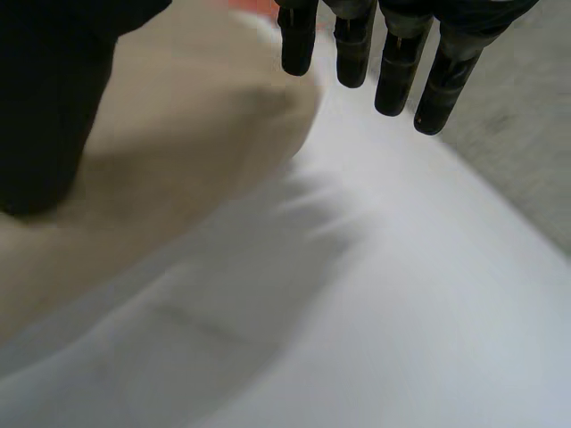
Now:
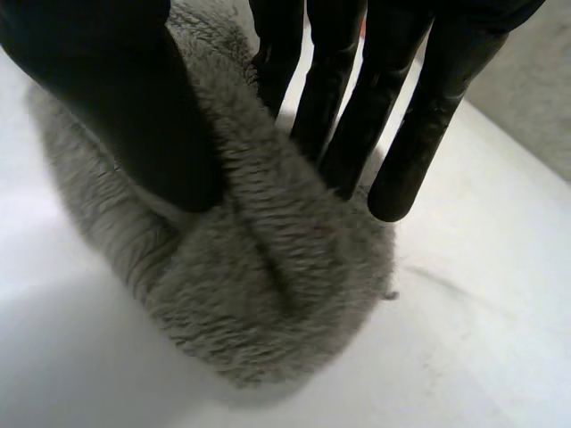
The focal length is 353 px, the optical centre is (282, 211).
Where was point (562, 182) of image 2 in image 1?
[485, 187]
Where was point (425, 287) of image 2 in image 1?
[166, 335]
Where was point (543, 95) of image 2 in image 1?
[467, 93]
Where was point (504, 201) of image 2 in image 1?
[387, 208]
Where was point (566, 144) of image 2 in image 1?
[489, 146]
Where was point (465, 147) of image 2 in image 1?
[358, 145]
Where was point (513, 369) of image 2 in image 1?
out of view
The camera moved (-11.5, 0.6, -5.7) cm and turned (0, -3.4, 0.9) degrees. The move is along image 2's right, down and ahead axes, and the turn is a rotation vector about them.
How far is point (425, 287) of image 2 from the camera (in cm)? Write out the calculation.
Same point in image 1: (166, 335)
Lens distortion: small
With the camera's turn undone = (166, 335) rotated by (0, 3.4, -0.9) degrees = (191, 334)
Parallax in x = 191 - 425 = -234 px
Pixels from centre = 191 - 282 = -91 px
Depth = (focal length * move right - pixels from centre * move ahead) / parallax = (353 * (-11.5) - (-91) * (-5.7)) / (-234) = (-4059.5 - 518.7) / (-234) = -4578.2 / (-234) = 19.6 cm
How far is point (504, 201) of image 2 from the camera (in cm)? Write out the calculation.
Same point in image 1: (387, 208)
Lens distortion: small
With the camera's turn undone = (387, 208) rotated by (0, 3.4, -0.9) degrees = (410, 206)
Parallax in x = 410 - 504 = -94 px
Pixels from centre = 410 - 282 = 128 px
Depth = (focal length * move right - pixels from centre * move ahead) / parallax = (353 * (-11.5) - 128 * (-5.7)) / (-94) = (-4059.5 - (-729.6)) / (-94) = -3329.9 / (-94) = 35.4 cm
